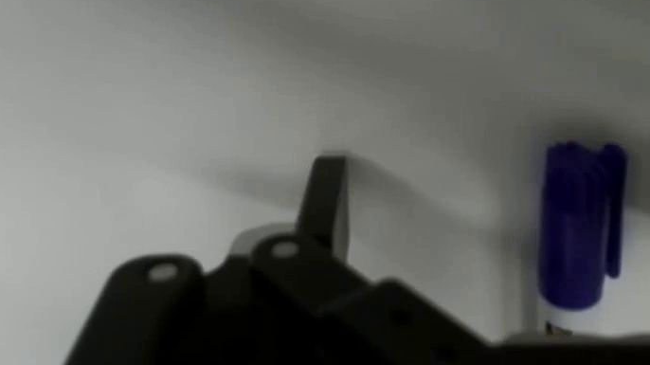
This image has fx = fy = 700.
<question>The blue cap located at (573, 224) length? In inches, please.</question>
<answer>around 1.5 inches</answer>
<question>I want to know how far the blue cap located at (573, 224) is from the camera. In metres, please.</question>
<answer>around 0.154 metres</answer>
